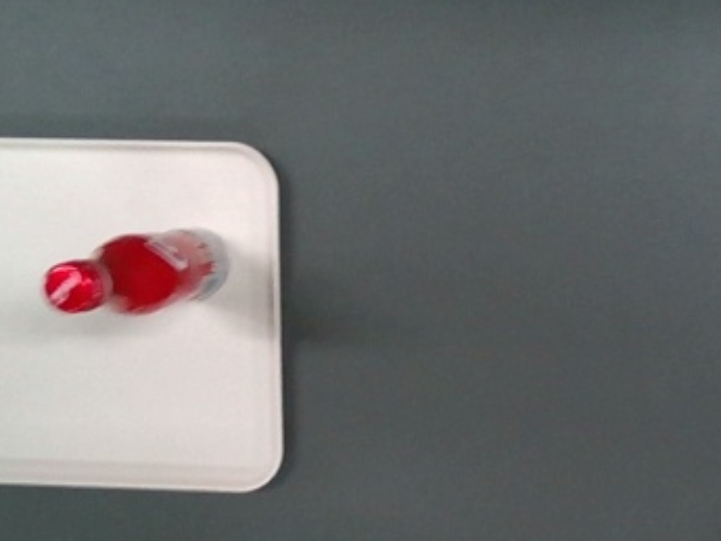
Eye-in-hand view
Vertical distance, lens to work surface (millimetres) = 614
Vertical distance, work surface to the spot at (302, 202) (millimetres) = 0
